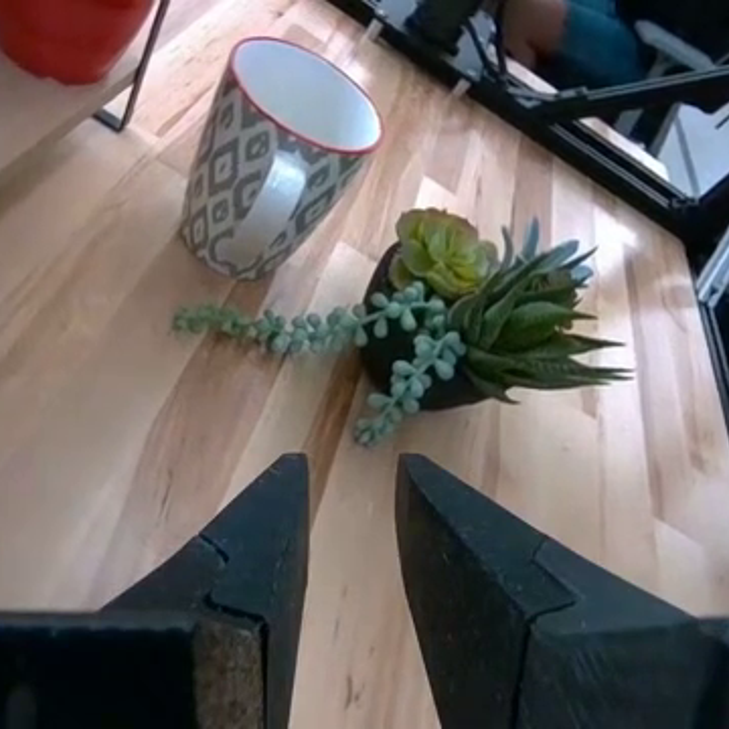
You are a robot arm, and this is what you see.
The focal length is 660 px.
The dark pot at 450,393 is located 237 mm from the end effector's fingertips.
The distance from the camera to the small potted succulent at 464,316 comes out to 320 mm.
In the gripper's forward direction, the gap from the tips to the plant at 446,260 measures 246 mm.
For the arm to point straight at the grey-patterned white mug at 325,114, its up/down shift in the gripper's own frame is 65 mm up.
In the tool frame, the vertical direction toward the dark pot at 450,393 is down.
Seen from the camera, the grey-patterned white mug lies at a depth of 352 mm.
